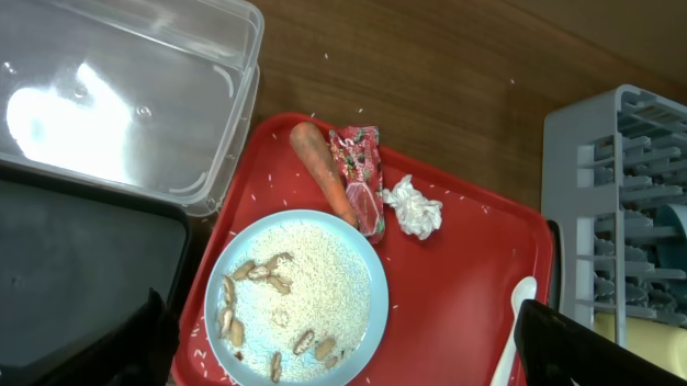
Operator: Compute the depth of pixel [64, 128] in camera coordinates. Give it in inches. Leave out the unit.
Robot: 13.3
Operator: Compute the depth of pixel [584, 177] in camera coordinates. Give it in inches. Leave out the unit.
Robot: 17.2
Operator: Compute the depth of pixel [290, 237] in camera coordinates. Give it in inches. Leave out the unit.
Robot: 14.7
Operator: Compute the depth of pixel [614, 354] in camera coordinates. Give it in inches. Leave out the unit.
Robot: 2.5
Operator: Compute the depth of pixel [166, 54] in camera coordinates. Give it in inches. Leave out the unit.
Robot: 14.8
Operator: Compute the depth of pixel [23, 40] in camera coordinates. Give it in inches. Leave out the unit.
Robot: 13.5
